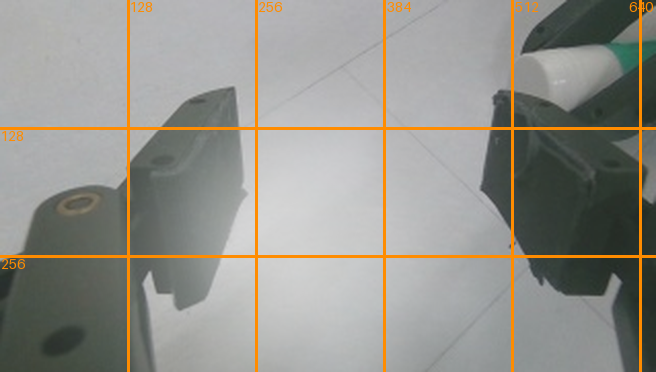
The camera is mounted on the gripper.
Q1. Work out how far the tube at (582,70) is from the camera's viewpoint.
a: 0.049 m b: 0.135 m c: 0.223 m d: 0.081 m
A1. b

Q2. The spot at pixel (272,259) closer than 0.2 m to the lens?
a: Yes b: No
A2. a

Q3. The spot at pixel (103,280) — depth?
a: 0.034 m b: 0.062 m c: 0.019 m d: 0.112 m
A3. b

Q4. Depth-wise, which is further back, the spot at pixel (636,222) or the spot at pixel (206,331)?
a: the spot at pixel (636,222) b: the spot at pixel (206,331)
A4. b

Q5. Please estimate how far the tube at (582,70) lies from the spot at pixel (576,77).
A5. 0.003 m

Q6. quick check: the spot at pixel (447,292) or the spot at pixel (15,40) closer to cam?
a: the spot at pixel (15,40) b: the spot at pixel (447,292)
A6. b

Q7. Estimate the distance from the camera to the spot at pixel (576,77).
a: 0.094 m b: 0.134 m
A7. b

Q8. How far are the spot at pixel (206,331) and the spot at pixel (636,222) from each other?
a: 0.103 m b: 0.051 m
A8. a

